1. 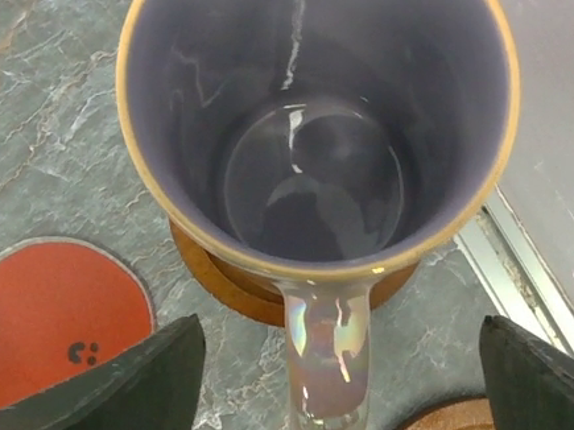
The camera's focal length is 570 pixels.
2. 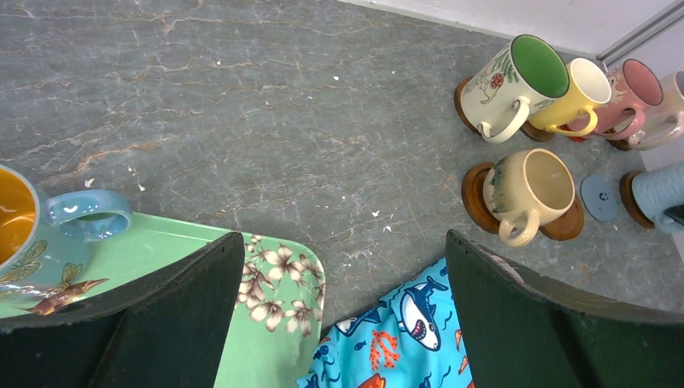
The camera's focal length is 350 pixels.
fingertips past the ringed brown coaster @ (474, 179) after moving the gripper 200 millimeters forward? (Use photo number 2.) no
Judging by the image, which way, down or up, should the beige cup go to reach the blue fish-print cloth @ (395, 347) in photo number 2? down
